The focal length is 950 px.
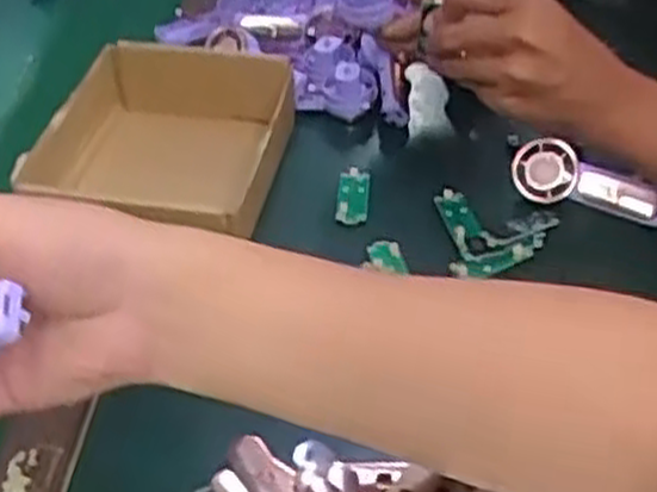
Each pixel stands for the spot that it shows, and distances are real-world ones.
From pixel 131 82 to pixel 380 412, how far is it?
0.34 meters

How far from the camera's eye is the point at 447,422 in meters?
0.39

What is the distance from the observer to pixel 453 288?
405 millimetres

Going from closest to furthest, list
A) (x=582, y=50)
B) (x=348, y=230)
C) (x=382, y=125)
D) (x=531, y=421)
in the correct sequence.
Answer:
(x=531, y=421) → (x=582, y=50) → (x=348, y=230) → (x=382, y=125)

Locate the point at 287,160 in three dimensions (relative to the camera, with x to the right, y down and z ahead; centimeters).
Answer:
(-2.6, -5.6, 61.9)

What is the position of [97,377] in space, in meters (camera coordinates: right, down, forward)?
(-0.093, 0.053, 0.382)

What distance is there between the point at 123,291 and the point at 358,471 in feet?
0.53

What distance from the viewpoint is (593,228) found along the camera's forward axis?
57.9 centimetres

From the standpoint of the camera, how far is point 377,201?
1.951 feet

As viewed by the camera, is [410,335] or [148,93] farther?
[148,93]

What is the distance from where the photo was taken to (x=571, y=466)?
1.279 feet

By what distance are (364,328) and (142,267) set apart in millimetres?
93

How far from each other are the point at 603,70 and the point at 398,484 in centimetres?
25.9

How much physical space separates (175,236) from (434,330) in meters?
0.11

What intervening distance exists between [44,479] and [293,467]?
0.12 metres

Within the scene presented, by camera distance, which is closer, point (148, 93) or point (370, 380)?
point (370, 380)

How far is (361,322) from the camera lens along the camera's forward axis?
1.280 ft

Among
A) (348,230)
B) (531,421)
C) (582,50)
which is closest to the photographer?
(531,421)

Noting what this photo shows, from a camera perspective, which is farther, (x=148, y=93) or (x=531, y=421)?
(x=148, y=93)

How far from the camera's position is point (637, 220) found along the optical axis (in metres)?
0.59

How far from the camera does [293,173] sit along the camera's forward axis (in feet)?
2.01

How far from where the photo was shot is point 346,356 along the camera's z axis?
38.9 centimetres

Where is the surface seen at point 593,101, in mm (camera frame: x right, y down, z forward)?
(152, -83, 552)
